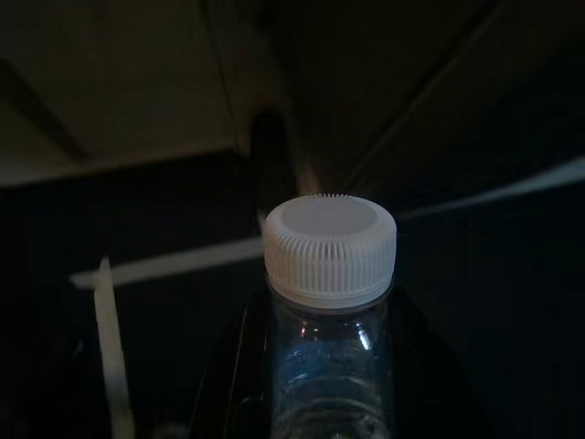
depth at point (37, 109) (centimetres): 46.6
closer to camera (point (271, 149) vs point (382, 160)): point (382, 160)
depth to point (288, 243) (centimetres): 7.2
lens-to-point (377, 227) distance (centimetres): 7.5
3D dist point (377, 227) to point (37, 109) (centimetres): 53.8
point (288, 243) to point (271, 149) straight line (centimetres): 57.4
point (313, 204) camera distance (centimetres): 8.6
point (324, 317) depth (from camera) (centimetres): 7.6
